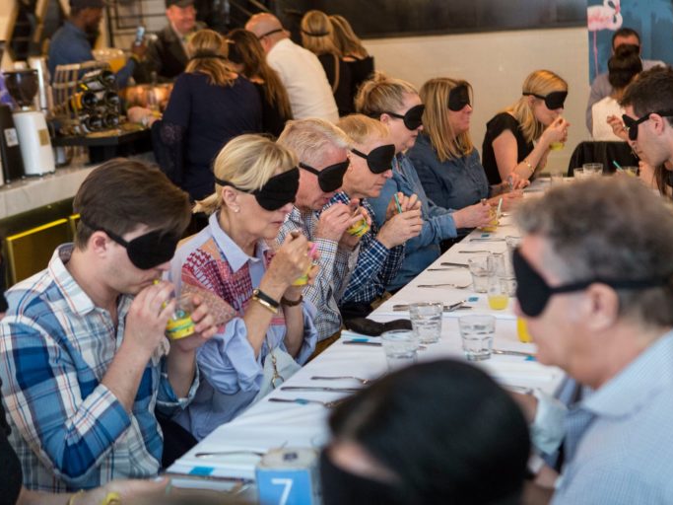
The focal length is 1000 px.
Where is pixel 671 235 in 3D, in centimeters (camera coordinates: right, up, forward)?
(53, 3, 159)

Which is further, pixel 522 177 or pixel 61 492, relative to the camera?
pixel 522 177

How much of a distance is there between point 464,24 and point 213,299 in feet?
22.7

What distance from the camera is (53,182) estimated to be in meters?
5.03

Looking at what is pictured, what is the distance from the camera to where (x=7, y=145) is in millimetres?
4840

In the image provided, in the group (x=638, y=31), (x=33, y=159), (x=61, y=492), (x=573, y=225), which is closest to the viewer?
(x=573, y=225)

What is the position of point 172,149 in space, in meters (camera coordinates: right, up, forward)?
(-0.94, 0.59, 5.78)

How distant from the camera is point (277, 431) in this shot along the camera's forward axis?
89.8 inches

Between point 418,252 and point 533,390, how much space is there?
88.3 inches

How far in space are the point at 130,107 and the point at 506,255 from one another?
3453 mm

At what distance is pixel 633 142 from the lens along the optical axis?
14.5ft

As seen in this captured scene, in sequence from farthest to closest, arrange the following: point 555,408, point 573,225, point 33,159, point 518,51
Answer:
point 518,51 > point 33,159 > point 555,408 > point 573,225

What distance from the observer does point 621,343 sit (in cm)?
158

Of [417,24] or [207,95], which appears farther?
[417,24]

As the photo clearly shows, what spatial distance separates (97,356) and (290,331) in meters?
0.88

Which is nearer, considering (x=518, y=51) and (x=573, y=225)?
(x=573, y=225)

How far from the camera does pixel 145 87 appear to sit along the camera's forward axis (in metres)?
6.40

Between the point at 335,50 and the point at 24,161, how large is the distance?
301 cm

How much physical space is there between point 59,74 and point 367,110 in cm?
198

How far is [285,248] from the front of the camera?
288 centimetres

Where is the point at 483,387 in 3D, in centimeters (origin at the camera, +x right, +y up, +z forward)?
(16, -15, 109)

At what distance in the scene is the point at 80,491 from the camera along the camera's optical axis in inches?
83.6

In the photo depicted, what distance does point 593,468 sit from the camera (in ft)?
4.91
